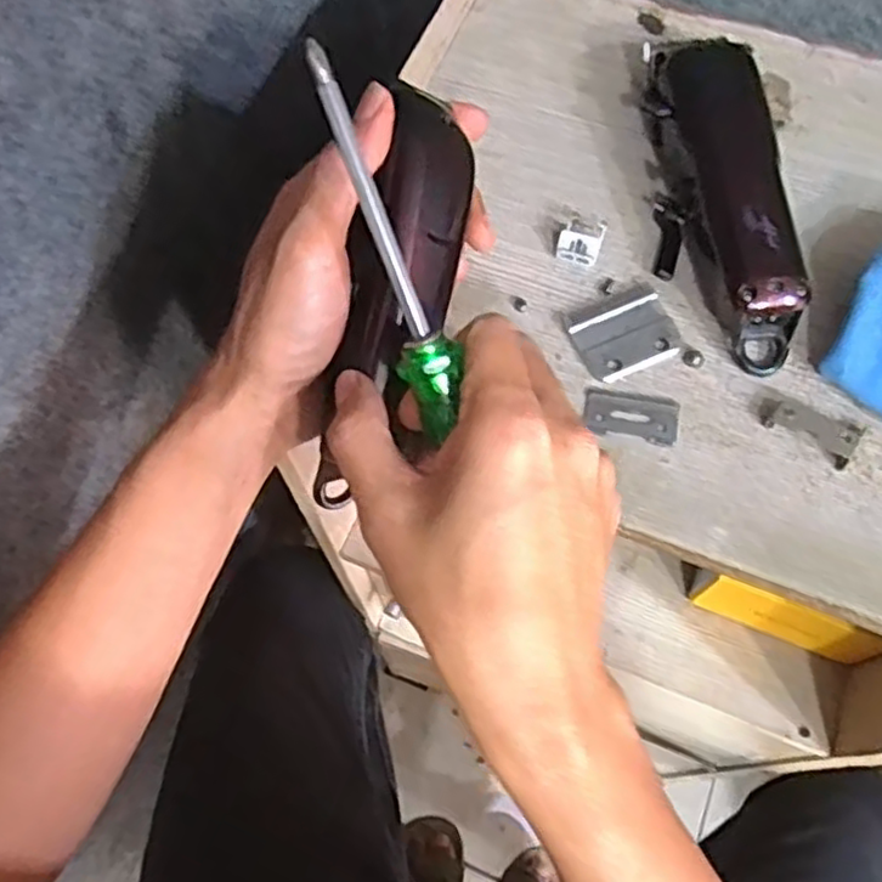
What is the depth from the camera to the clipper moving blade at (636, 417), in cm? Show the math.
Edges: (582, 411), (678, 425)
Real size across the line of sight ≈ 4.3 cm
Size in the image = √((678 − 582)² + (425 − 411)²) = 97 px
Focal length ≈ 820 px
Distance = focal length × real size / size in the image = 820 × 4.3 / 97 = 36.4 cm
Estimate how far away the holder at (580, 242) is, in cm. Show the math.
Edges: (585, 218), (573, 264)
Real size across the line of sight ≈ 2.3 cm
Size in the image = √((585 − 573)² + (264 − 218)²) = 48 px
Distance = focal length × real size / size in the image = 820 × 2.3 / 48 = 39.3 cm
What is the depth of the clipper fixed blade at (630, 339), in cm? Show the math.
Edges: (578, 357), (671, 318)
Real size across the line of sight ≈ 4.7 cm
Size in the image = √((671 − 578)² + (357 − 318)²) = 101 px
Distance = focal length × real size / size in the image = 820 × 4.7 / 101 = 38.2 cm
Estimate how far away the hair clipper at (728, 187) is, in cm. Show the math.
Edges: (681, 42), (758, 376)
Real size across the line of sight ≈ 15.5 cm
Size in the image = √((758 − 681)² + (376 − 42)²) = 343 px
Distance = focal length × real size / size in the image = 820 × 15.5 / 343 = 37.1 cm
